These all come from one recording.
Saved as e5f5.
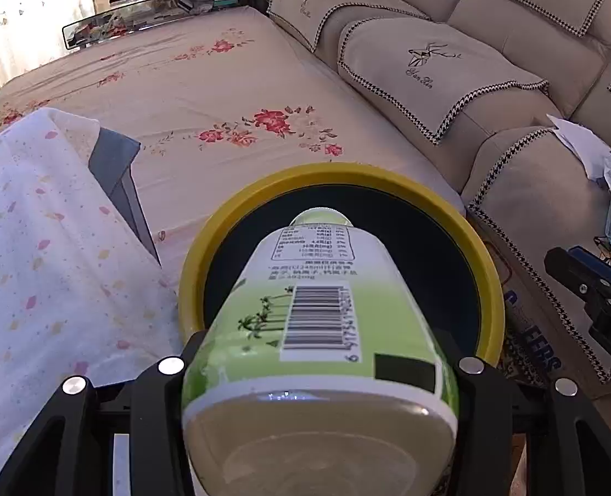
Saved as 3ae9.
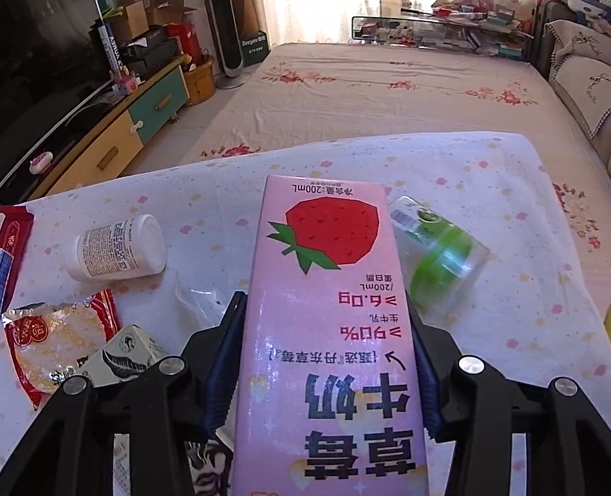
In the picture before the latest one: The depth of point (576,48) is 0.743 metres.
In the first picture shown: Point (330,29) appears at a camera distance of 1.144 metres.
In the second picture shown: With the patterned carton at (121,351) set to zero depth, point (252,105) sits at 1.316 metres.
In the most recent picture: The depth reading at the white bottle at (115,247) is 0.221 metres.
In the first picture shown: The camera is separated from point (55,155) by 0.208 metres.
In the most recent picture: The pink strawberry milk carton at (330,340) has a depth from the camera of 0.090 metres.
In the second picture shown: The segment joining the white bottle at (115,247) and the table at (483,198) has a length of 0.294 metres.
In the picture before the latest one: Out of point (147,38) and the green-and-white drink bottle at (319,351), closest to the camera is the green-and-white drink bottle at (319,351).
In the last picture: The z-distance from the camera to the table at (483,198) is 0.254 metres.
